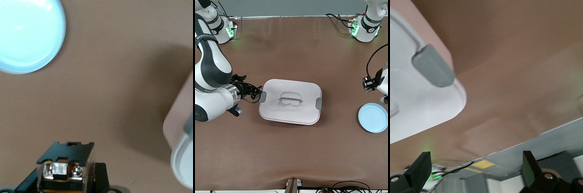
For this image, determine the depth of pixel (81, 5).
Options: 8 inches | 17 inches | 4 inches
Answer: 17 inches
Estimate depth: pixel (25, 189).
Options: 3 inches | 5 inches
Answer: 5 inches
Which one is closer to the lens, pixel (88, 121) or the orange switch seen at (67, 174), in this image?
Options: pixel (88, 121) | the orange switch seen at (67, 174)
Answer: the orange switch seen at (67, 174)
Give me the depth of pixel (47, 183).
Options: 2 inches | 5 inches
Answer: 5 inches
